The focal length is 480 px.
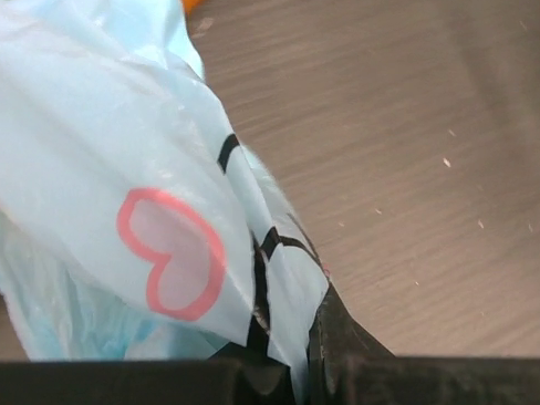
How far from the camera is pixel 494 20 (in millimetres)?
452

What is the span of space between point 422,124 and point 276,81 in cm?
13.4

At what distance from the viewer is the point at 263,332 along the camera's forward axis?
9.3 centimetres

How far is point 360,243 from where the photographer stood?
390 millimetres

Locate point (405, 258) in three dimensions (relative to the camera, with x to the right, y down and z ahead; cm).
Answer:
(11.4, 4.7, 39.2)

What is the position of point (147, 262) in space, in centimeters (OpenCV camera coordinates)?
(-2.6, 1.3, 10.4)

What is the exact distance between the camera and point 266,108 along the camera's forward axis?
0.41 metres

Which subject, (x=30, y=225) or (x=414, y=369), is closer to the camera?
(x=414, y=369)

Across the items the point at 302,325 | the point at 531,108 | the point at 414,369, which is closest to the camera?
the point at 414,369

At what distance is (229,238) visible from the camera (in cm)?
10.2

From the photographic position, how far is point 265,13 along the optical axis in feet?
1.39

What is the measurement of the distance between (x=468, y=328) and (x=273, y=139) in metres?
0.23

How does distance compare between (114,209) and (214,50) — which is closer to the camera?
(114,209)

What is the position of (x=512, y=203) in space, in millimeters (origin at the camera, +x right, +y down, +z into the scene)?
(220, 0, 414)

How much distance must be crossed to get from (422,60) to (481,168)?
113 mm

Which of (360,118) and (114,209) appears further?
(360,118)

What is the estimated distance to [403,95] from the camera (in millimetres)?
423

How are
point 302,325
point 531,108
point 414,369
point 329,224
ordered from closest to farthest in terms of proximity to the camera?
point 414,369 < point 302,325 < point 329,224 < point 531,108

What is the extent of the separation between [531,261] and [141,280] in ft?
1.31

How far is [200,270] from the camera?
100 millimetres

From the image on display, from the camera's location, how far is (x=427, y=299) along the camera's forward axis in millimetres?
386

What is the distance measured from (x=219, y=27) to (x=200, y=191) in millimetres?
343

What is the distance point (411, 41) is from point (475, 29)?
0.228 feet
